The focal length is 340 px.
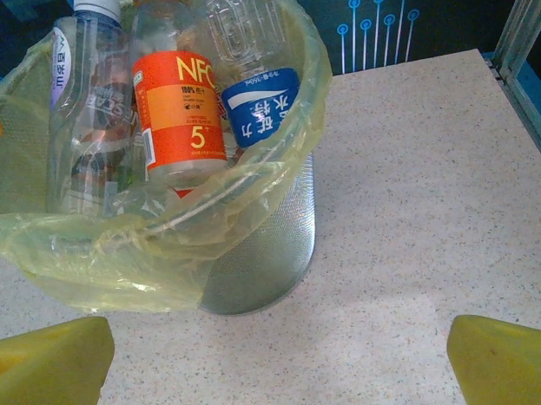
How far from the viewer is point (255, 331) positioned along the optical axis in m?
0.413

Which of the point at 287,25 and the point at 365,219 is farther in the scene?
the point at 365,219

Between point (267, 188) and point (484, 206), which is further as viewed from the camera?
point (484, 206)

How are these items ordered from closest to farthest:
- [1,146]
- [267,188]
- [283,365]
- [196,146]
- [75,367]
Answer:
[75,367] → [267,188] → [196,146] → [1,146] → [283,365]

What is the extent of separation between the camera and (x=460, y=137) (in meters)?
0.498

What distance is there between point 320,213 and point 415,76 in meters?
0.308

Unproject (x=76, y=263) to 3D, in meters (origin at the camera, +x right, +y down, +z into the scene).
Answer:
(-0.102, 0.032, 0.178)

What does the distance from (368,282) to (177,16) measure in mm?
345

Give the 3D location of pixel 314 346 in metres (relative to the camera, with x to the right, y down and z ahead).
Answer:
(0.051, 0.168, 0.391)

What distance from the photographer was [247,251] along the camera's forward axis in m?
0.276

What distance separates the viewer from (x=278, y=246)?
0.297 m

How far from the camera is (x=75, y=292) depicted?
220 mm

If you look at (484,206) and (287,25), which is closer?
(287,25)

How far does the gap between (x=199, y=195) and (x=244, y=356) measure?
0.288 metres

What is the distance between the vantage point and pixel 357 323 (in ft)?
1.292

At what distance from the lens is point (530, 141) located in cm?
47.1

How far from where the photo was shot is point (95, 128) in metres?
0.249

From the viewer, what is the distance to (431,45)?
576 mm

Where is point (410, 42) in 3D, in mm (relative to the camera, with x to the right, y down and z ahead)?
(236, -271, 569)

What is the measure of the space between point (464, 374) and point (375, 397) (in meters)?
0.317

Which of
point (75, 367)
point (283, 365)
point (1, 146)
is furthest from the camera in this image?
point (283, 365)

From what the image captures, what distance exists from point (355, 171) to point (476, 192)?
0.162 meters

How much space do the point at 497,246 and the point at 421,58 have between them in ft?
1.185
